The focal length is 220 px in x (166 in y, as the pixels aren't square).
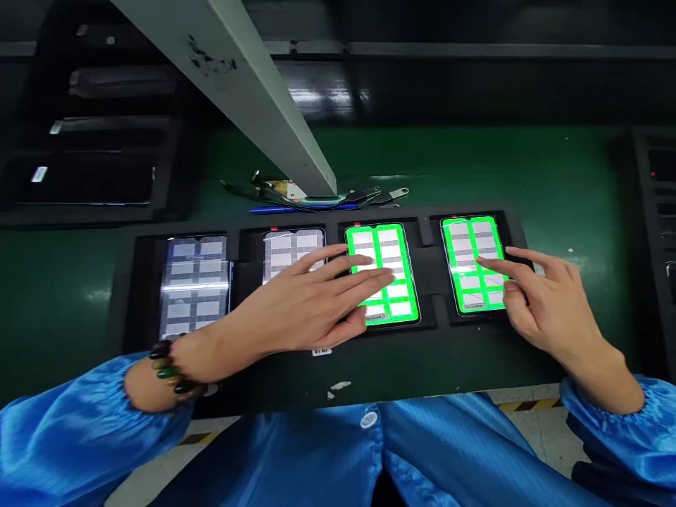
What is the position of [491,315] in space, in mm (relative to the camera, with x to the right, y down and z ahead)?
(188, 105, 234)

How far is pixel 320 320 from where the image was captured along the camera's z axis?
204mm

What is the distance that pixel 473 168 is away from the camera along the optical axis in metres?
0.298

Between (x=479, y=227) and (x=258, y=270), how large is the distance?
29.3 cm

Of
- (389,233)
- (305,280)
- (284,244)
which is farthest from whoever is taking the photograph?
(284,244)

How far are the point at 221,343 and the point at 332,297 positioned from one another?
0.096m

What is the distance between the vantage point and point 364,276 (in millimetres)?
219

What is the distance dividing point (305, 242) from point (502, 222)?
0.262 metres

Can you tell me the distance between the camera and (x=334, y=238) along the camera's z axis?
0.283 meters

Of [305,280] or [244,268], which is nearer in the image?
[305,280]

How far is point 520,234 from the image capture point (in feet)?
0.760

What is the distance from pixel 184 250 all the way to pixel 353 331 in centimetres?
25.0

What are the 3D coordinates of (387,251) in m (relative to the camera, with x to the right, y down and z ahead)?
(0.063, -0.004, 0.275)

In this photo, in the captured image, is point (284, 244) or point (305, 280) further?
point (284, 244)

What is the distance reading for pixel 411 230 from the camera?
0.934 feet

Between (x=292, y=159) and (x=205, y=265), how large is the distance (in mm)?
199

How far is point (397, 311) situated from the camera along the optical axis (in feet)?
0.840

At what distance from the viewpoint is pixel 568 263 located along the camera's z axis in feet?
0.580

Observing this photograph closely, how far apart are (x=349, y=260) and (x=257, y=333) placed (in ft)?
0.361

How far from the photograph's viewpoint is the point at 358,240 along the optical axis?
0.285 metres

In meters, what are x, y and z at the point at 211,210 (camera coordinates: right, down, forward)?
(-0.162, -0.078, 0.357)

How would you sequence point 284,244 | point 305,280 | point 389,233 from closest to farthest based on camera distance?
point 305,280 < point 389,233 < point 284,244
